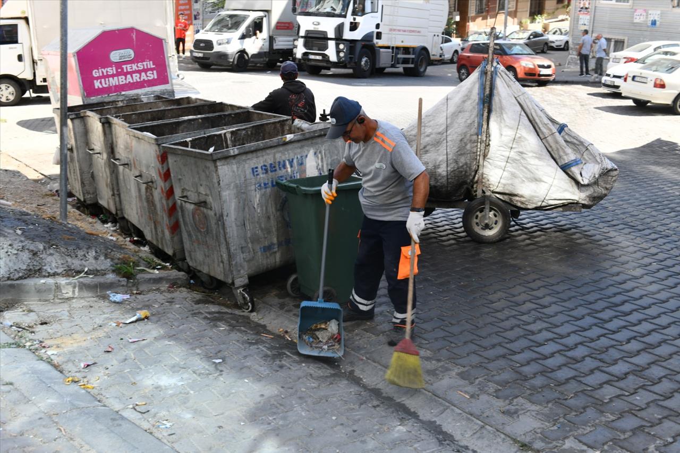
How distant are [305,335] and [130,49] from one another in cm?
619

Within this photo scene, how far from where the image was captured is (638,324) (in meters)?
5.83

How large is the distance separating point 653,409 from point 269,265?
317cm

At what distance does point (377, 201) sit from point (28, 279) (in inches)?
116

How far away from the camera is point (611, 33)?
29578mm

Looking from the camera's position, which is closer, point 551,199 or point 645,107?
point 551,199

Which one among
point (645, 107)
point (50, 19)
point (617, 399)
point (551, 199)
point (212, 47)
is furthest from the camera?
point (212, 47)

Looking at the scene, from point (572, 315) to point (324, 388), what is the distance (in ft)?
7.87

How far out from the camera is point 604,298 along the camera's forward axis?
6363 mm

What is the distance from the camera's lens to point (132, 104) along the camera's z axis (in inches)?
346

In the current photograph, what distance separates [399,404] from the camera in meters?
4.57

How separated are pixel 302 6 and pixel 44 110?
10.7 meters

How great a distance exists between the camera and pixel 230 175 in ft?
18.9

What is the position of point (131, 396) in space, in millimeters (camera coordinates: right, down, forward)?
(-1301, 1064, 4520)

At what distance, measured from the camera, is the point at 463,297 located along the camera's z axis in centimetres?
636

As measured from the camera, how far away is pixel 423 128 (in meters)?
7.73

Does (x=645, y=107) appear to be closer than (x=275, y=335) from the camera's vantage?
No

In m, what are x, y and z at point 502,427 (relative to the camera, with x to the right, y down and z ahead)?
(0.96, 1.19, 4.28)

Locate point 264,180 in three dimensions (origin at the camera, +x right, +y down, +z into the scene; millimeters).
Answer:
(-624, -384, 6016)

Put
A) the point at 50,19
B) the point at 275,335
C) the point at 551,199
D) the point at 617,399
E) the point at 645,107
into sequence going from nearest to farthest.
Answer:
the point at 617,399, the point at 275,335, the point at 551,199, the point at 50,19, the point at 645,107

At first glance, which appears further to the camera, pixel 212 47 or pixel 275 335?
pixel 212 47

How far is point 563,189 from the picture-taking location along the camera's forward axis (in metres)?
7.43

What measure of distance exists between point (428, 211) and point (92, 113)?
12.9 feet
